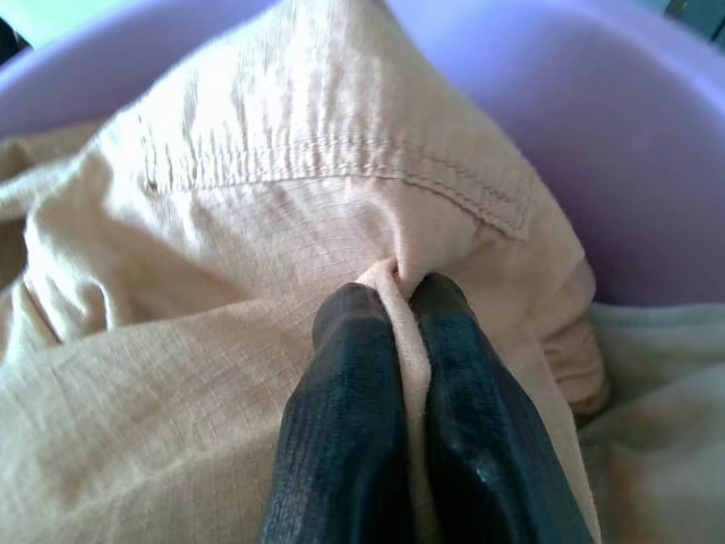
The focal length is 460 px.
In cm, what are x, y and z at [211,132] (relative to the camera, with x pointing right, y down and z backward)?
(-3.3, -2.9, -9.9)

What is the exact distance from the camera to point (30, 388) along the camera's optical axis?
88 mm

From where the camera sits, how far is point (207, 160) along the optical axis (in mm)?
99

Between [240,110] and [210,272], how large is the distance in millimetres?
39

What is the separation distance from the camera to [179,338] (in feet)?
0.320

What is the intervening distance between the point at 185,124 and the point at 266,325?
0.159 ft

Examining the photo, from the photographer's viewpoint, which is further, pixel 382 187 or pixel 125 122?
pixel 125 122

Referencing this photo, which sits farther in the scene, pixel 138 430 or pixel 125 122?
pixel 125 122

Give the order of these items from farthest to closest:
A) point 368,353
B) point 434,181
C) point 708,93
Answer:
point 708,93 → point 434,181 → point 368,353

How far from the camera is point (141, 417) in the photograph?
0.085m

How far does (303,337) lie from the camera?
0.327ft

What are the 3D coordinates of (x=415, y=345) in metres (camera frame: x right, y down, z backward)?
(0.008, 0.011, -0.067)

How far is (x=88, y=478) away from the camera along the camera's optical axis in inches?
3.03

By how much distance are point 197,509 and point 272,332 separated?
38 mm

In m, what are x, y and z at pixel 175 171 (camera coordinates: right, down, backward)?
(-0.042, -0.021, -0.104)

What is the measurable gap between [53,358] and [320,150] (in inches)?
2.72

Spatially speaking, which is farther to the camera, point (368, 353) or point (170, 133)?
point (170, 133)

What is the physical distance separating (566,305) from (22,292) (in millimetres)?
143

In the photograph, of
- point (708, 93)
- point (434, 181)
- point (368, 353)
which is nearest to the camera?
point (368, 353)

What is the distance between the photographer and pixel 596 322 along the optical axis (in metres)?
0.142

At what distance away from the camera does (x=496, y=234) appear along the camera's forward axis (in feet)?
0.319

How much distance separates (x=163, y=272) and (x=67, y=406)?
0.124 ft

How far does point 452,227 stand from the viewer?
0.089 meters
